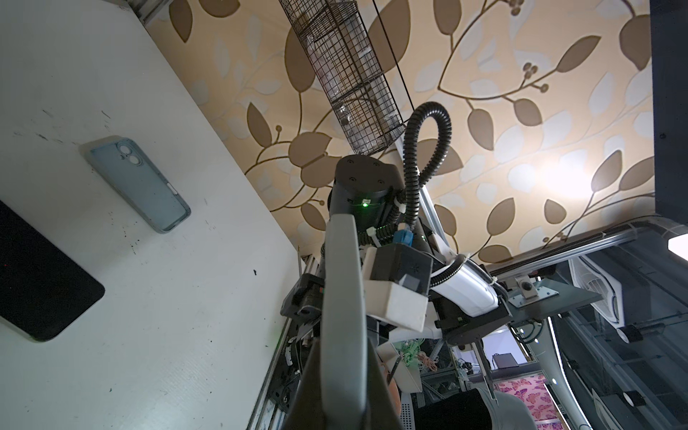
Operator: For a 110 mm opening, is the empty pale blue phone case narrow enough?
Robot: Yes.
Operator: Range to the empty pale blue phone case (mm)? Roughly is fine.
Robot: Approx. 390 mm.
